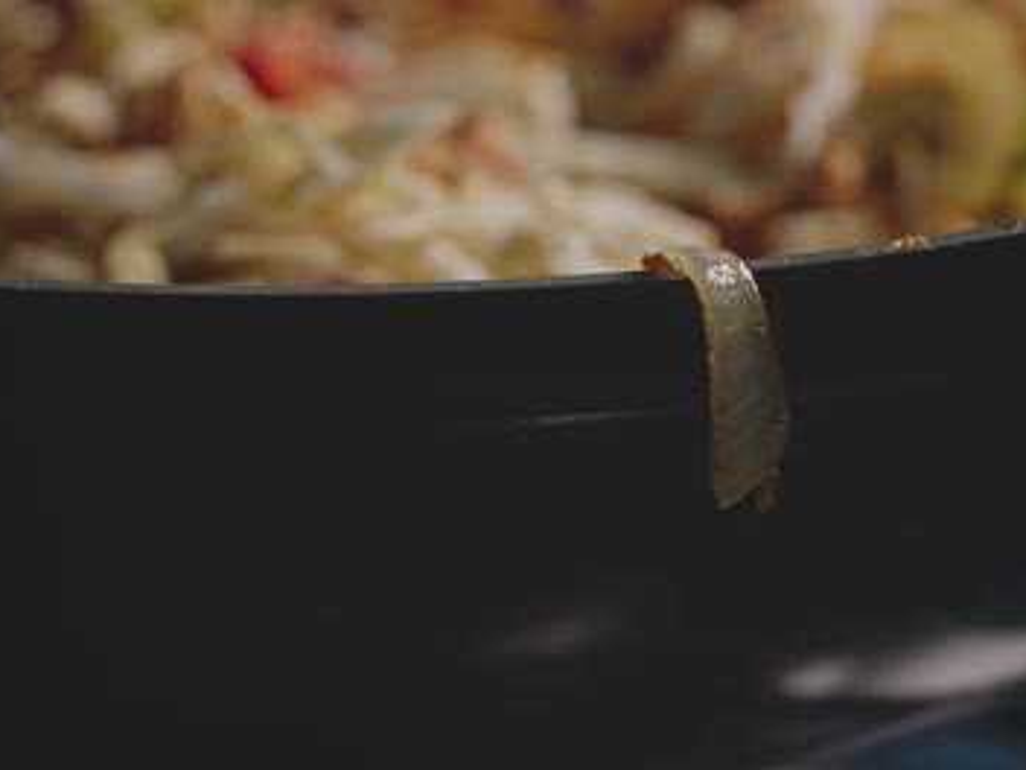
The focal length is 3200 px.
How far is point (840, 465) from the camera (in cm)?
39.5
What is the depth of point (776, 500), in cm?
39.1
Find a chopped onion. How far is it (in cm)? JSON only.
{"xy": [735, 371], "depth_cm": 37.5}
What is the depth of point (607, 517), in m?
0.384
